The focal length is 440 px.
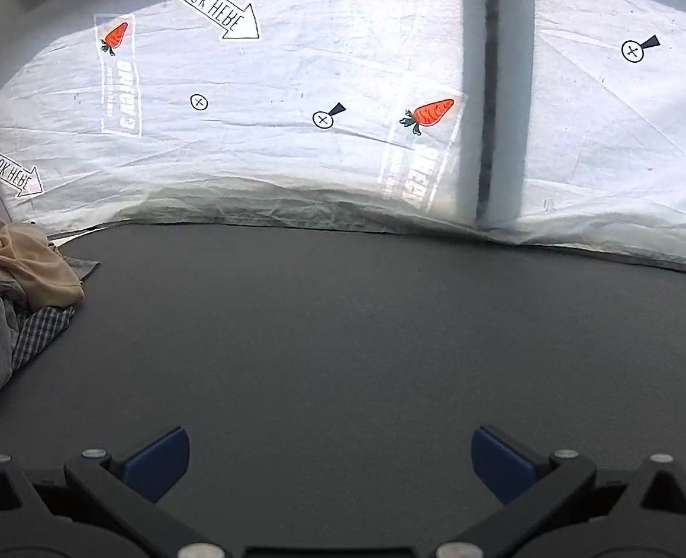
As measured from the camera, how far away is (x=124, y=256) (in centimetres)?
63.9

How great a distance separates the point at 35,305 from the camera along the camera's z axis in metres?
0.485

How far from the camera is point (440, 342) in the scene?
439 millimetres

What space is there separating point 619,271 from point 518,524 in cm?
58.2

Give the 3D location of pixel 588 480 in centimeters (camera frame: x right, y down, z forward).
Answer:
(5.0, 3.9, 7.2)

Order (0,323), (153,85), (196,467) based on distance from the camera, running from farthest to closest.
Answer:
1. (153,85)
2. (0,323)
3. (196,467)

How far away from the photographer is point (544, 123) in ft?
1.587

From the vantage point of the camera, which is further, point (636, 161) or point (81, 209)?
point (81, 209)

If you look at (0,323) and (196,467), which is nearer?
(196,467)

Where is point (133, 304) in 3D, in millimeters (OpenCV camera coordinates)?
(-273, 29, 532)

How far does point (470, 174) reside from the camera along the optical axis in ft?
1.826

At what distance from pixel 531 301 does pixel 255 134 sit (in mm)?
442

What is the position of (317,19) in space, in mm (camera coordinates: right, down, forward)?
(-30, -327, 487)

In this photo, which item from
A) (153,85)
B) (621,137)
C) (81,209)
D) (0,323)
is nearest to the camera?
(0,323)

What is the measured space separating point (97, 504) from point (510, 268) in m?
0.544

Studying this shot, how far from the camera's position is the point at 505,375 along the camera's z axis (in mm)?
395

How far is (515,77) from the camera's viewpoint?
46.2cm

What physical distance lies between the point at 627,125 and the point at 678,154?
8.8cm

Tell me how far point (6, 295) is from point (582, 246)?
0.776 metres

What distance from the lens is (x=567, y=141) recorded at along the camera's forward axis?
1.598 feet

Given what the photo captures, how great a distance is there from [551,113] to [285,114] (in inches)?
13.96

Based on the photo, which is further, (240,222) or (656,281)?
(240,222)

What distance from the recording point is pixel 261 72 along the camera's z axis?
21.78 inches
